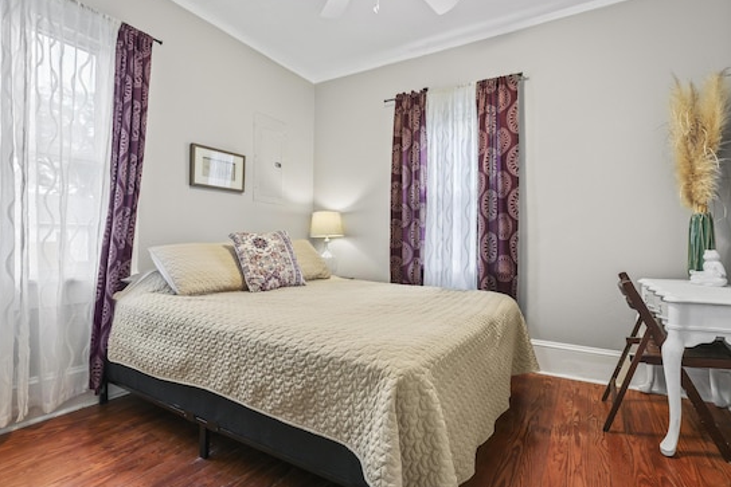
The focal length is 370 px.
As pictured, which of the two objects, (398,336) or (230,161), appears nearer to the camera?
(398,336)

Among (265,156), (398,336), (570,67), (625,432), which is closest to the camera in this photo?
(398,336)

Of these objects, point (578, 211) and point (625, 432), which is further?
point (578, 211)

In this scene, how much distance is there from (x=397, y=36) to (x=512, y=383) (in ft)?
9.56

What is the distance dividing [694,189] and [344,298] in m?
2.10

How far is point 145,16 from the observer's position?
8.30ft

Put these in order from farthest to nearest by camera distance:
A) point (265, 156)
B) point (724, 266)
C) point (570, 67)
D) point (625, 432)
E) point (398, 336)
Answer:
point (265, 156), point (570, 67), point (724, 266), point (625, 432), point (398, 336)

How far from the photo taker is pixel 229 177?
309 centimetres

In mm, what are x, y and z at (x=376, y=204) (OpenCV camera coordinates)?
(116, -380, 3599)

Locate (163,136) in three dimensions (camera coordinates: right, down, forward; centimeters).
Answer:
(-141, -75, 264)

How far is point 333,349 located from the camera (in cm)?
126

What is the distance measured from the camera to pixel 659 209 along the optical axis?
7.80ft

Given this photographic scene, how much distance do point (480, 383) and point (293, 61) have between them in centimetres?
336

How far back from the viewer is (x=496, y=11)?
274 centimetres

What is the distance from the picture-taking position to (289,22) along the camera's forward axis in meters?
2.97

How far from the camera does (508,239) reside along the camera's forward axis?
9.19 feet

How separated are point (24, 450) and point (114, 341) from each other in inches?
22.6

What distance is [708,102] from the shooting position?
1995 millimetres

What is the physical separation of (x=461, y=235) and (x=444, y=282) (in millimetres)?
431

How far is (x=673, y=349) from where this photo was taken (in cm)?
160

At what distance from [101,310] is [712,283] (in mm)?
3436

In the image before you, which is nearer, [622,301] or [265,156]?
[622,301]

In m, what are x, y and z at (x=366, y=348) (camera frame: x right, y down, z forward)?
(0.00, 0.35, 1.23)
